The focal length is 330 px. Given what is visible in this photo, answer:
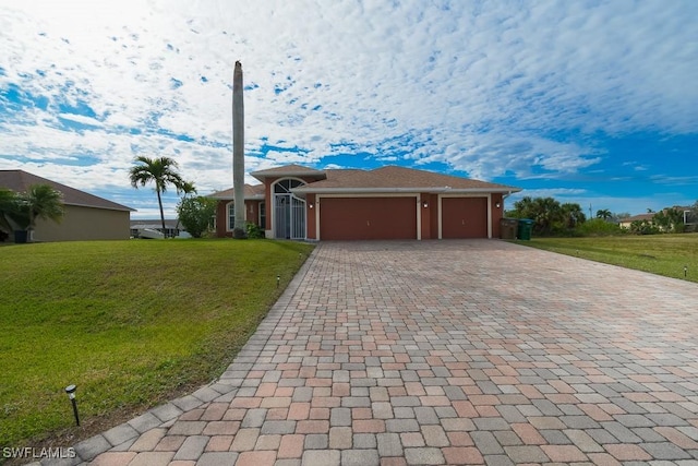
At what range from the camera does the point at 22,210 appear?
51.0 feet

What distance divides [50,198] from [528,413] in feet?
68.7

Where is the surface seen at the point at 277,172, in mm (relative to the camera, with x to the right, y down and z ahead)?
(-3953, -3319, 18141)

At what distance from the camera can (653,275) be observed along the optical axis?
824 cm

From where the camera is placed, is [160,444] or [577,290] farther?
[577,290]

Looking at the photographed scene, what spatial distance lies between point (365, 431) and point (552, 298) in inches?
210

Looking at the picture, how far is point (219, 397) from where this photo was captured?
2836 millimetres

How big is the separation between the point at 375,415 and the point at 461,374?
111cm

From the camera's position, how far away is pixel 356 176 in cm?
1880

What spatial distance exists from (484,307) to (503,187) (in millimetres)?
13897

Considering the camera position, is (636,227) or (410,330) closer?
(410,330)

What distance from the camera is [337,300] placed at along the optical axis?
6.09m

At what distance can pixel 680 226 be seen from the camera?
2962 cm

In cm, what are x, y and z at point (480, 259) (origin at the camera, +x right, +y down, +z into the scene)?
(437, 87, 1091)

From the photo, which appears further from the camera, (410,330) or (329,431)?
(410,330)

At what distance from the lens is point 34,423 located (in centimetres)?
246

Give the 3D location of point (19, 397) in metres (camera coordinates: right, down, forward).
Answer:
(-2.88, 1.44, 2.87)

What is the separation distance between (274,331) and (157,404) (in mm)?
1887

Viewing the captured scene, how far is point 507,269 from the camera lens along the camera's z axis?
9234 mm

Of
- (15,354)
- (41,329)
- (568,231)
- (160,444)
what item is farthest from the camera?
(568,231)

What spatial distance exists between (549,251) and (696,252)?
6.09 m

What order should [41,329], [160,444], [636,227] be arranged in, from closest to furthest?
[160,444]
[41,329]
[636,227]

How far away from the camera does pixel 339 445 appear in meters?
2.23
